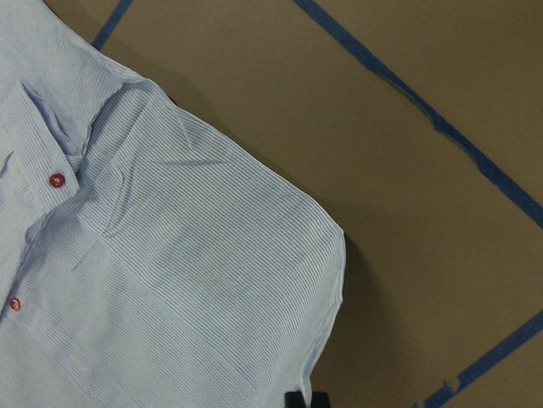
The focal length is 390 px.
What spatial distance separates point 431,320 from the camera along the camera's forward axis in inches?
11.08

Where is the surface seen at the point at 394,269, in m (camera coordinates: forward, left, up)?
(0.286, -0.089, -0.049)

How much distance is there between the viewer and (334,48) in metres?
0.286

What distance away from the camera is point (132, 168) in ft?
1.098

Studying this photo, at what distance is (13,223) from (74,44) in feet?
0.588

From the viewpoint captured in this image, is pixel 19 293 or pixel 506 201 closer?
pixel 506 201

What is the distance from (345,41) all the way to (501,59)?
10.3 centimetres

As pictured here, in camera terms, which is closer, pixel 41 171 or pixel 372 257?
pixel 372 257

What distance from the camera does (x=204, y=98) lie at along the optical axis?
316 mm

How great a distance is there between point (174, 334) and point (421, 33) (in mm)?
301

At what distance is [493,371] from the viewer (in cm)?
27.2

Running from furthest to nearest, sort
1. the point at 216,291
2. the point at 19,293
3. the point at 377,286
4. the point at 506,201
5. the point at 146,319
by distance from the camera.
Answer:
the point at 19,293 → the point at 146,319 → the point at 216,291 → the point at 377,286 → the point at 506,201

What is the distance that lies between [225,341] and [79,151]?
0.681ft

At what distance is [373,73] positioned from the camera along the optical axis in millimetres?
279

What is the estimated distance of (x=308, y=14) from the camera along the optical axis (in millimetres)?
288

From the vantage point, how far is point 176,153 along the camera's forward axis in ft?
1.058

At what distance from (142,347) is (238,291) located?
10.9 cm

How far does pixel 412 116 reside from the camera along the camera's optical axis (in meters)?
0.275

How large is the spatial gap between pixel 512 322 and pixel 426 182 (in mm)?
111

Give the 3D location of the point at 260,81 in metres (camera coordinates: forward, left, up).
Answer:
(0.303, 0.010, 0.094)

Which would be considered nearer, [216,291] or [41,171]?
[216,291]

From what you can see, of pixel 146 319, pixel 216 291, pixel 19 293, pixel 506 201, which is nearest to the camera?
pixel 506 201

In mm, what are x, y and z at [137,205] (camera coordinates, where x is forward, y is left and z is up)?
(335, 116, -2)
